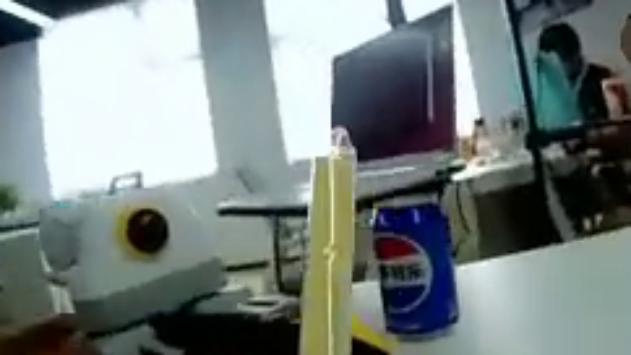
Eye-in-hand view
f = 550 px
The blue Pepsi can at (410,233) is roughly 0.058 m across.
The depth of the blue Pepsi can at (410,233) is 0.420 m.
